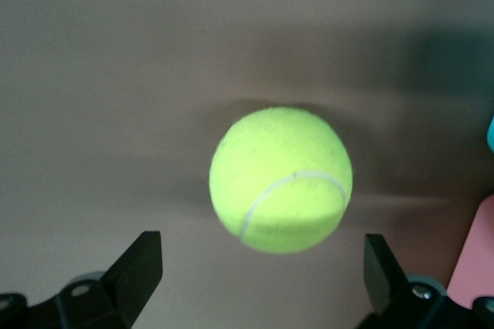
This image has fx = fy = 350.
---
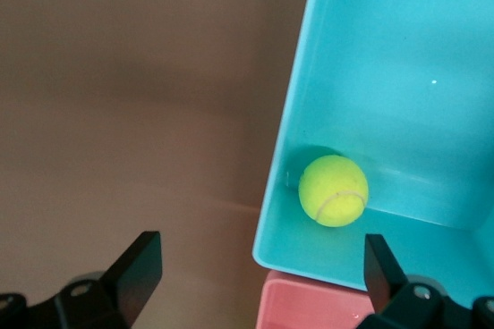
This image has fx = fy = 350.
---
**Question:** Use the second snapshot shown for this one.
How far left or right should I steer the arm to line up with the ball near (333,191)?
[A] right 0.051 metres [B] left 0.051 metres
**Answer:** A

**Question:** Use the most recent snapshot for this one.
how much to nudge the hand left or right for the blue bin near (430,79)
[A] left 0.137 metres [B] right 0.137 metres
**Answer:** B

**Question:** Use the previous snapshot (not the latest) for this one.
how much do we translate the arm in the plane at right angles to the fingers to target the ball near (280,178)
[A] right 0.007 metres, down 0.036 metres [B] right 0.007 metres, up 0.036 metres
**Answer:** B

